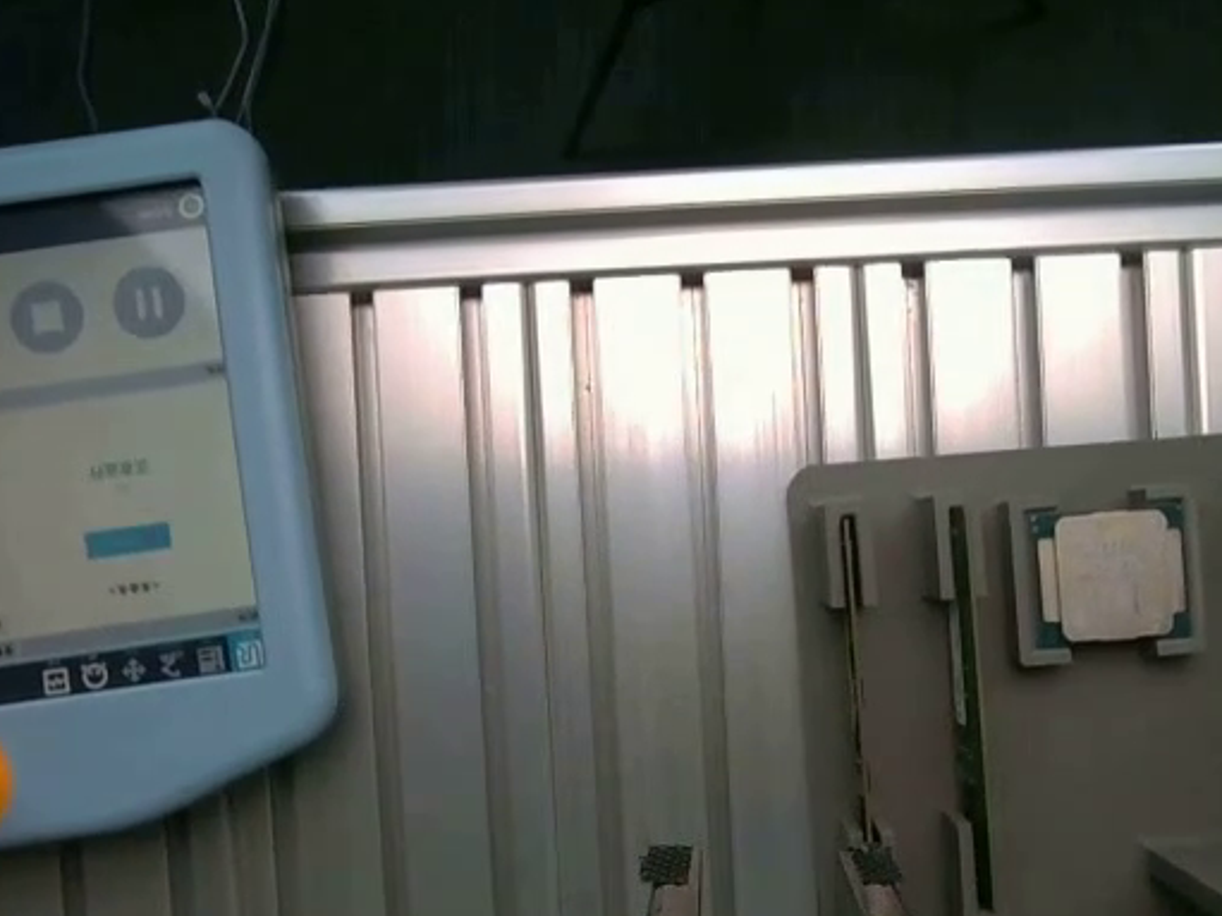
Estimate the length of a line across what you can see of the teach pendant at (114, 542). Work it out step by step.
Physical span ≈ 22.6 cm
Endpoints: (64, 143), (149, 819)
Span in the image = √((149 − 64)² + (819 − 143)²) = 681 px
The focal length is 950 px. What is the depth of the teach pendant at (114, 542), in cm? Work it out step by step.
Depth = focal length × physical span ÷ span in the image = 950 × 22.6 ÷ 681 = 31.5 cm
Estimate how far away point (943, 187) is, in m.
0.339
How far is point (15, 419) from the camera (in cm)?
31.2
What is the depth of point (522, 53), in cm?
116.2
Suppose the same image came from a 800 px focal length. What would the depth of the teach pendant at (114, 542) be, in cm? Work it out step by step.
Depth = focal length × physical span ÷ span in the image = 800 × 22.6 ÷ 681 = 26.5 cm
